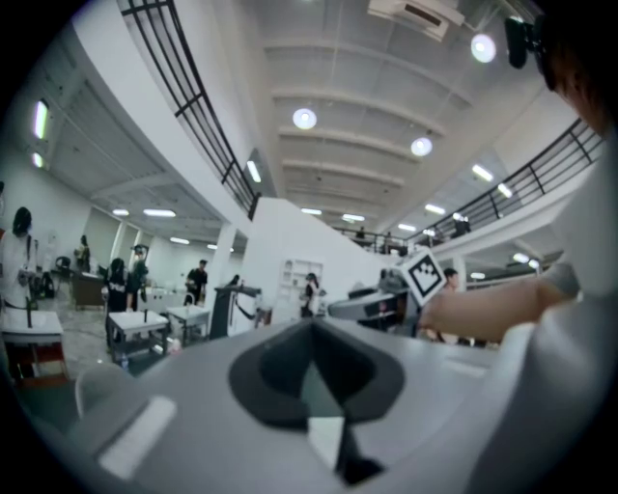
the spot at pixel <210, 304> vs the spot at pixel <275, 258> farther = spot at pixel <275, 258>
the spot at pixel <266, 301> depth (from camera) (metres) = 3.2
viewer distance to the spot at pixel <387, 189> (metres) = 5.9
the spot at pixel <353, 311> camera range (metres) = 0.2
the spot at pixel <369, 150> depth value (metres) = 4.6
